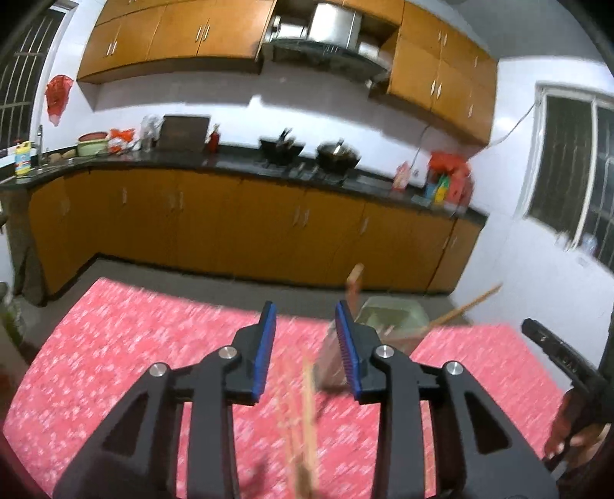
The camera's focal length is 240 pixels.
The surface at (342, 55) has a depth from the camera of 1.11 m.
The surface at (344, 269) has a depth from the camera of 1.64 m.
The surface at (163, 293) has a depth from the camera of 1.28 m.
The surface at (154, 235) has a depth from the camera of 1.34 m.
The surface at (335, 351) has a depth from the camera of 0.27 m.
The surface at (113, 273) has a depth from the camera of 1.26 m.
